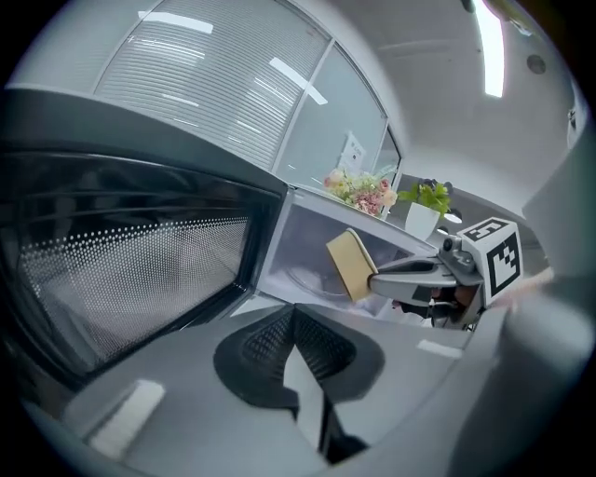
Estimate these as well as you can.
The camera's distance to point 199,257 comes out to 0.126 m.
Comparing how far point 383,274 and point 196,251 are from the camera, the farther is point 383,274.
In the real scene, point 383,274 and point 196,251 are separated by 0.214 m, point to point.
